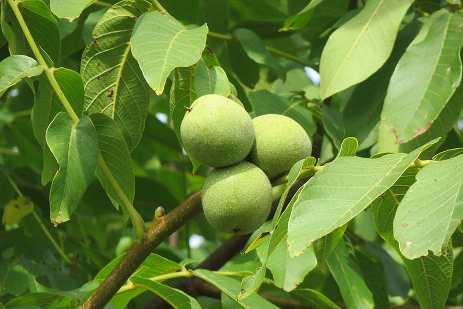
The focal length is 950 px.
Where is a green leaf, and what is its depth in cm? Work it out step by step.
Position in the image: (346, 186)
Edges: (287, 233), (436, 141)
Size in the image = sqrt((436 - 287)^2 + (233 - 141)^2) = 175 px
Real size ≈ 10.1 cm
Depth = focal length * real size / size in the image = 950 * 10.1 / 175 = 54.8 cm
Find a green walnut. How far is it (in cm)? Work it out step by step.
Position in the image: (217, 131)
Edges: (190, 107), (246, 156)
Size in the image = sqrt((246 - 190)^2 + (156 - 107)^2) = 74 px
Real size ≈ 4.8 cm
Depth = focal length * real size / size in the image = 950 * 4.8 / 74 = 61.6 cm
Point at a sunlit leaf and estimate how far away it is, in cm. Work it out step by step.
Position in the image: (71, 163)
Edges: (64, 221), (81, 117)
Size in the image = sqrt((81 - 64)^2 + (221 - 117)^2) = 105 px
Real size ≈ 6.7 cm
Depth = focal length * real size / size in the image = 950 * 6.7 / 105 = 60.6 cm
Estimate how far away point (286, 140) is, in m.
0.631
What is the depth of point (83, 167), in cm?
61.2
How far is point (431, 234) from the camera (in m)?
0.527
